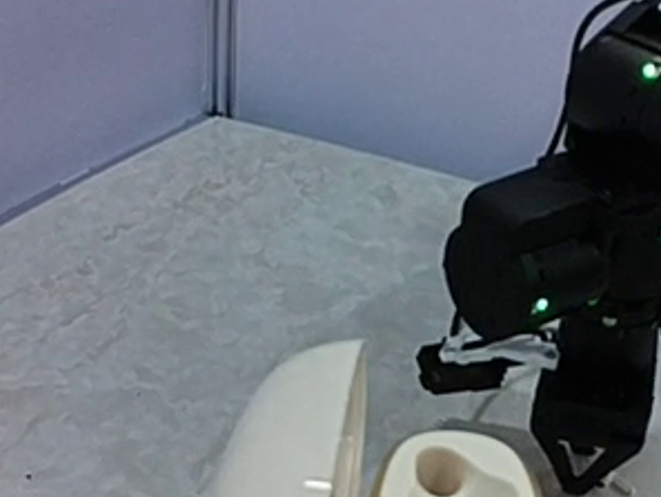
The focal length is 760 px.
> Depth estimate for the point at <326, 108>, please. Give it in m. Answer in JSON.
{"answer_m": 1.011}
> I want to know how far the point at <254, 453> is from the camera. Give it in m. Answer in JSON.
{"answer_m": 0.085}
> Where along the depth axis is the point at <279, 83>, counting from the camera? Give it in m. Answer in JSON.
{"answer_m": 1.035}
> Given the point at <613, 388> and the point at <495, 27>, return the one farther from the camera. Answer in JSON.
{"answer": "point at <495, 27>"}
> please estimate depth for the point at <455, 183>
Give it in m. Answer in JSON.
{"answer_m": 0.862}
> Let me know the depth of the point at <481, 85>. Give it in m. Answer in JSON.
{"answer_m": 0.882}
